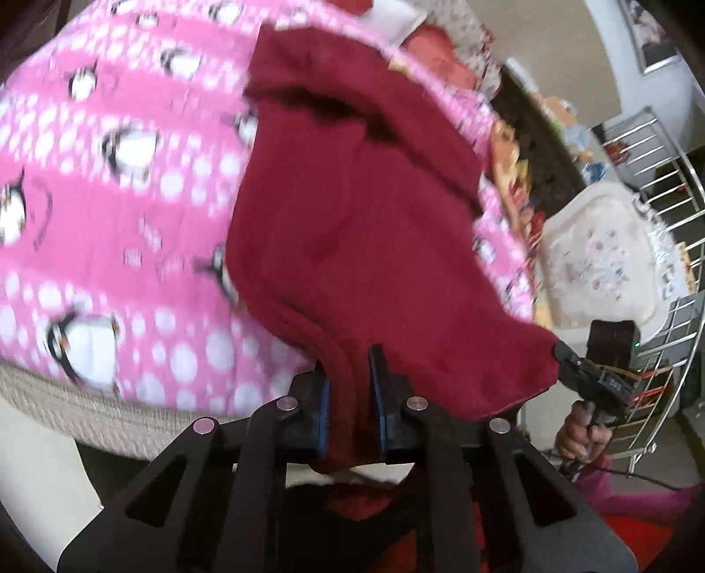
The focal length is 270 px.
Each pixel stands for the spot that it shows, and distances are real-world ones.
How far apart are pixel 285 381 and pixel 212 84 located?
0.929ft

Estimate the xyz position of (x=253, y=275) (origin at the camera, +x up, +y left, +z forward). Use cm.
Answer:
(0.8, 5.7, 15.4)

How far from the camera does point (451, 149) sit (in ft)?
1.18

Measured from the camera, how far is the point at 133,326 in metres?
0.12

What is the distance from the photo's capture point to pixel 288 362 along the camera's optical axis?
0.17 m

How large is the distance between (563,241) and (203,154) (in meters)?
0.88

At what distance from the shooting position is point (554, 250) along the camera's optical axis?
641 millimetres

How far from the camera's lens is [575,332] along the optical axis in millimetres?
540

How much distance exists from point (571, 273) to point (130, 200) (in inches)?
35.72

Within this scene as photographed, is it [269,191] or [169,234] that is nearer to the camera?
[169,234]

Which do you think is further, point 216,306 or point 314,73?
point 314,73

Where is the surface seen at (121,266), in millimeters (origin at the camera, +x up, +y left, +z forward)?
(14, 140, 123)

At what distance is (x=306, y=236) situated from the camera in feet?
0.57

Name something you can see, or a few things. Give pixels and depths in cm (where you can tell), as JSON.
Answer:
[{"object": "dark red garment", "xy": [353, 229], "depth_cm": 21.7}, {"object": "pink penguin blanket", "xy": [109, 229]}, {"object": "white ornate chair", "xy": [608, 255]}]

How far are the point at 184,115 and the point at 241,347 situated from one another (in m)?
0.20

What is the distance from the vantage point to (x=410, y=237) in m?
0.26

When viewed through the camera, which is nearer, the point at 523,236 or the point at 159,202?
the point at 159,202

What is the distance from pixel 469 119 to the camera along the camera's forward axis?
0.57 metres
